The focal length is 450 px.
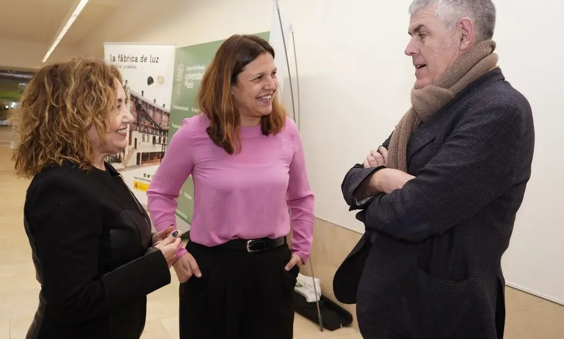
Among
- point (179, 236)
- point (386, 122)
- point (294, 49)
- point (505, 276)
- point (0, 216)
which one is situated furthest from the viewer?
point (0, 216)

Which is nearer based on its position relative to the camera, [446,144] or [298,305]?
[446,144]

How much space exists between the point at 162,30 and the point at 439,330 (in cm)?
728

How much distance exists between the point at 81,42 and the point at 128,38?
252 inches

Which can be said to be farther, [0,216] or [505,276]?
[0,216]

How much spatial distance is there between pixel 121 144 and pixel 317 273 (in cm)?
260

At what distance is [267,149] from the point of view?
1907mm

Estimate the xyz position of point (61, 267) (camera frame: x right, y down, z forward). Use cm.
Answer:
(-58, 26, 118)

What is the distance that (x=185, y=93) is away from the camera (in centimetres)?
498

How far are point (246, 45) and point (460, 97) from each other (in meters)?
0.96

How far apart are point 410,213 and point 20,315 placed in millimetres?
3289

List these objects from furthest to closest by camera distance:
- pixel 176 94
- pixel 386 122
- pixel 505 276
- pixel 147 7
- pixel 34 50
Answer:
pixel 34 50 → pixel 147 7 → pixel 176 94 → pixel 386 122 → pixel 505 276

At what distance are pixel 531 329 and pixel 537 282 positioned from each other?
23 centimetres

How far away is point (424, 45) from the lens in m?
1.29

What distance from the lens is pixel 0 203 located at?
7.05 meters

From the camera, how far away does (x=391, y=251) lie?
1227 mm

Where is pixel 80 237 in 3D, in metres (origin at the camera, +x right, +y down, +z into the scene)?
(-0.54, 0.18, 1.19)

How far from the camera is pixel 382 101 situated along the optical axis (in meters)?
3.03

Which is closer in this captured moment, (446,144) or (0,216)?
(446,144)

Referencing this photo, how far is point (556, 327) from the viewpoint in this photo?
208 cm

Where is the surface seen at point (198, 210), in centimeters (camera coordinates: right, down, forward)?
(-35, 17, 186)

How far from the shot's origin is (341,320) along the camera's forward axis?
3.34 m

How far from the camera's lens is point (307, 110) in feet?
12.6
